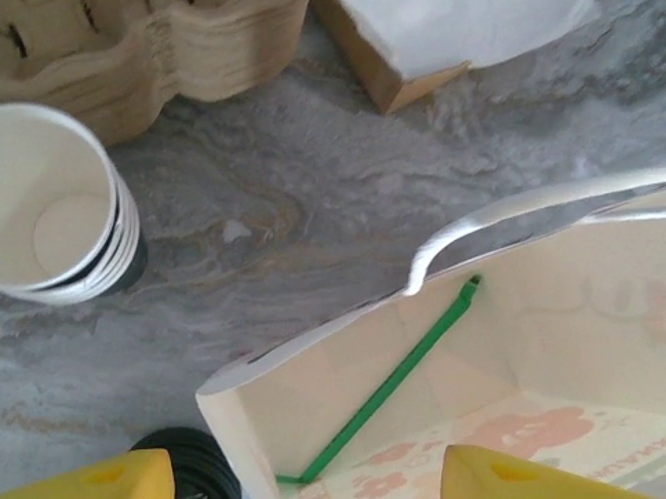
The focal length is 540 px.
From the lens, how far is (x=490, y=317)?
0.45 metres

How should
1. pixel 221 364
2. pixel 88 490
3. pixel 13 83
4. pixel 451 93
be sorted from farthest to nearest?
pixel 451 93, pixel 221 364, pixel 13 83, pixel 88 490

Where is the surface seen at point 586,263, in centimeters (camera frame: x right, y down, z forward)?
(13.7, 0.8, 30.1)

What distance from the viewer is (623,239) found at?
0.26 m

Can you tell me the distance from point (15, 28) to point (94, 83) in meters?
0.07

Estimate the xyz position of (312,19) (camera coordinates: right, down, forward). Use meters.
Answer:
(-0.018, -0.195, 0.467)

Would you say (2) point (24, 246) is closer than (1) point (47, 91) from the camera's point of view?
No

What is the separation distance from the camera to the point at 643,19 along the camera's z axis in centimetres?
51.6

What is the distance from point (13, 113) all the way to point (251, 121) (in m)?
0.22

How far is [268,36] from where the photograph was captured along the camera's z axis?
0.35m

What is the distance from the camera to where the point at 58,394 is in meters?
0.39

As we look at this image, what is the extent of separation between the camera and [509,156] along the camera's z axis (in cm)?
47.5

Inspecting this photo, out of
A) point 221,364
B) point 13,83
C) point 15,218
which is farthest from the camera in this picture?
point 221,364

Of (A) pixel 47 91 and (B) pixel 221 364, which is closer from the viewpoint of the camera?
(A) pixel 47 91

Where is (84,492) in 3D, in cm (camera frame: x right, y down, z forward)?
(-3.4, 3.3, 7.0)

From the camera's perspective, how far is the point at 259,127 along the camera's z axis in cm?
44.5

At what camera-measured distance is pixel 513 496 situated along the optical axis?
0.230 ft

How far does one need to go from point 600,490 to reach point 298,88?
423 millimetres

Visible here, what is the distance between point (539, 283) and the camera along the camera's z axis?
36.1 centimetres

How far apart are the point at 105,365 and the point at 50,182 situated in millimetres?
156

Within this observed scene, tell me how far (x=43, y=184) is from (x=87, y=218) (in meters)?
0.04

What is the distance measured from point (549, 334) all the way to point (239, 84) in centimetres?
27.8

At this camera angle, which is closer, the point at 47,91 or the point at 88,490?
the point at 88,490
